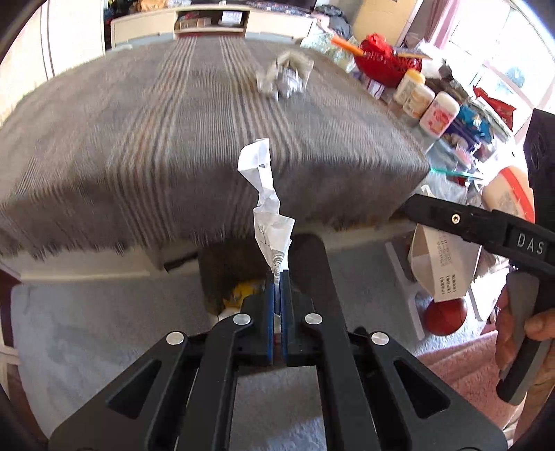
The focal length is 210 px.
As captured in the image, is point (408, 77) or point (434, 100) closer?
point (434, 100)

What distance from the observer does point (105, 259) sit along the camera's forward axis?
0.365 metres

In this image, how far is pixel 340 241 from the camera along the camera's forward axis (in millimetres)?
583

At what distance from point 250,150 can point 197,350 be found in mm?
111

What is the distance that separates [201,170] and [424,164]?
310mm

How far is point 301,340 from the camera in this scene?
6.9 centimetres

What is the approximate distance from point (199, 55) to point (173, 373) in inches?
18.54

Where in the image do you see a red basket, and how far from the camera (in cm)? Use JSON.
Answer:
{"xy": [384, 66], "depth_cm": 38.0}

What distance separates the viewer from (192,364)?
6.2cm

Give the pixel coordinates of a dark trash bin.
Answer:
(242,262)

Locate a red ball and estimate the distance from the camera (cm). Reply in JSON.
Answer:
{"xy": [445, 316], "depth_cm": 45.3}

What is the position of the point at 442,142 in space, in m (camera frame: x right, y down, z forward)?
(0.361, -0.179, 0.344)

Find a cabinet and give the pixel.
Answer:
(207, 20)

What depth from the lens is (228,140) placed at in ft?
0.602

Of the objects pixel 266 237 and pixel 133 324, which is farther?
pixel 133 324

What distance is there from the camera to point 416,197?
0.382 ft

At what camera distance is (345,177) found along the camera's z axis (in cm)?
23.6

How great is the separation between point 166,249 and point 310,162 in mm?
394

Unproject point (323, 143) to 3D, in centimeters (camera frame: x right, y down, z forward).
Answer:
(4.9, -8.6, 21.4)

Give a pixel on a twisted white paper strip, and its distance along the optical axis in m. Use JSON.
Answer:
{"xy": [264, 194], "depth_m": 0.127}

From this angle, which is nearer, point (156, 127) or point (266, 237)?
point (266, 237)

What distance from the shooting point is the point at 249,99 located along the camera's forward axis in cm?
23.1
